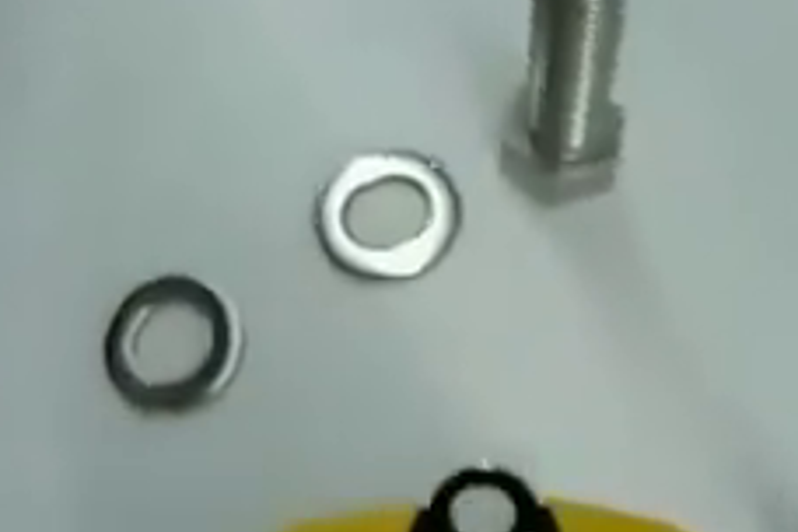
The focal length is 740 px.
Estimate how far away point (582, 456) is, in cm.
14.9
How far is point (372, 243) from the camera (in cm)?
18.1
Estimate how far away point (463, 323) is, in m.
0.168
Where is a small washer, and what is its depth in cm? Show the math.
Pixel: (411, 257)
Opposite edges: (320, 215), (456, 215)
Size in the image = 456 − 320 = 136 px
Actual size ≈ 3.4 cm
Distance = focal length × actual size / size in the image = 740 × 3.4 / 136 = 18.5 cm
